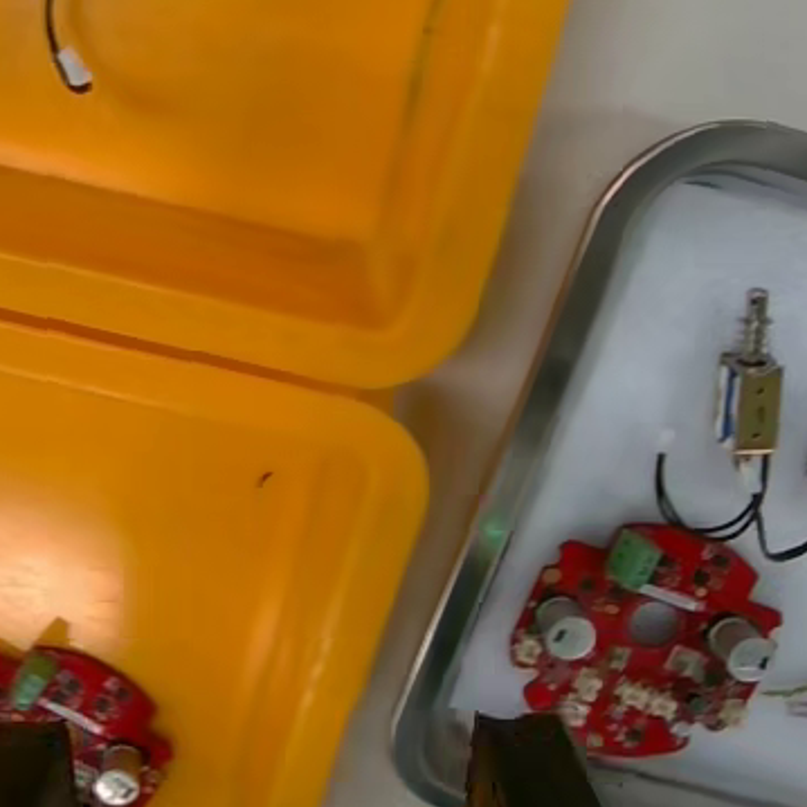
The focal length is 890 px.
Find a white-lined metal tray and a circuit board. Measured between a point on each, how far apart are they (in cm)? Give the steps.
White-lined metal tray: pixel (641, 322), depth ≈ 28.1 cm
Circuit board: pixel (646, 637), depth ≈ 31.3 cm
Difference in the image plane ≈ 11.3 cm
Depth difference = 31.3 − 28.1 = 3.2 cm
Distance = √(difference in the image plane² + depth difference²) = √(11.3² + 3.2²) = 11.7 cm
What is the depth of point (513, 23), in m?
0.193
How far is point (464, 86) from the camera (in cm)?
20.8
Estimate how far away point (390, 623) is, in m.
0.327
